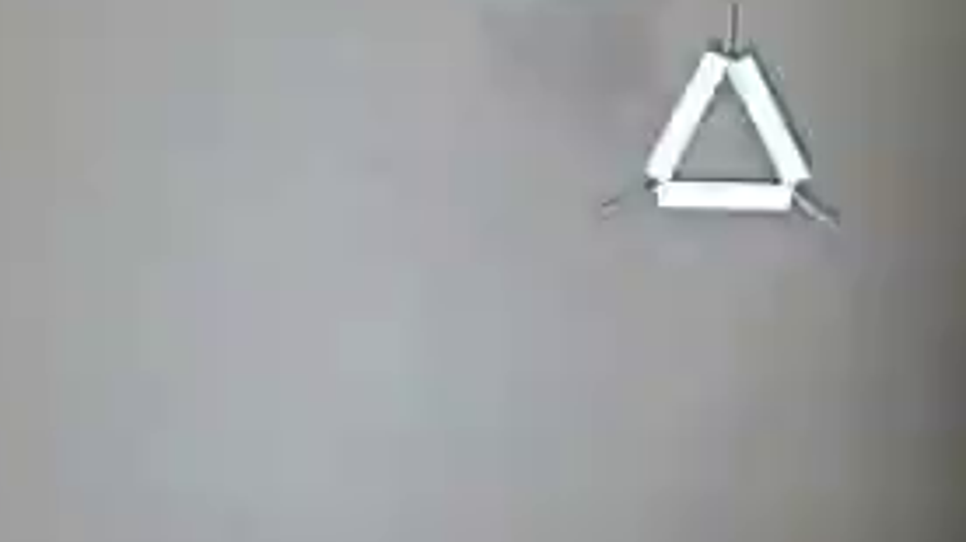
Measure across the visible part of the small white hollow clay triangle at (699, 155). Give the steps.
True size ≈ 6.2 cm
Edge pixels: (647, 181), (782, 116)
Size in the image = √((782 - 647)² + (181 - 116)²) = 150 px
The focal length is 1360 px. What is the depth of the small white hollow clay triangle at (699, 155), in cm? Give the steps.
Depth = focal length · true size / size in the image = 1360 · 6.2 / 150 = 56.2 cm
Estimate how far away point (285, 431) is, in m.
0.619
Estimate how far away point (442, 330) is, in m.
0.599
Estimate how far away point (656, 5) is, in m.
0.555
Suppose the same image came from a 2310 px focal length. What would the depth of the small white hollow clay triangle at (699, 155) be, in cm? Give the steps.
Depth = focal length · true size / size in the image = 2310 · 6.2 / 150 = 95.5 cm
